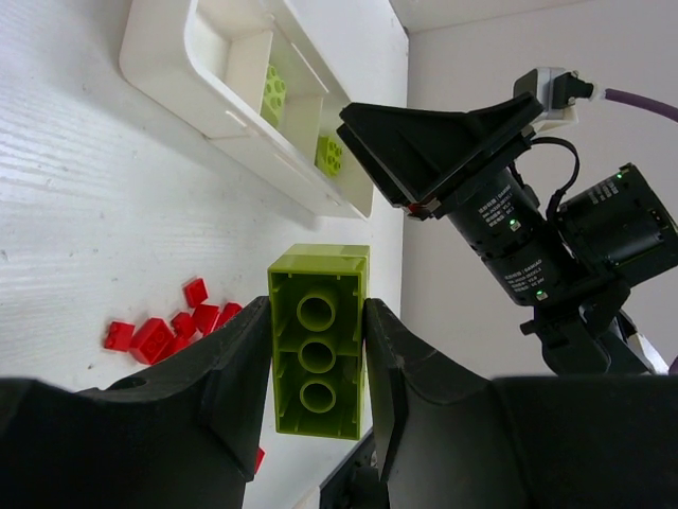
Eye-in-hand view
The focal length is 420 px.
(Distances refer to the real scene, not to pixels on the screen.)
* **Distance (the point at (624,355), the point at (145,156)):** 35.8 centimeters
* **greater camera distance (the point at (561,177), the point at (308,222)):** The point at (561,177)
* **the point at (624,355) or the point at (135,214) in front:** The point at (135,214)
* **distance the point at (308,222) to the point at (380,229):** 25.2 centimeters
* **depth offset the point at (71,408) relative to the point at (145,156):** -21.1 centimeters
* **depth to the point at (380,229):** 67.6 centimeters
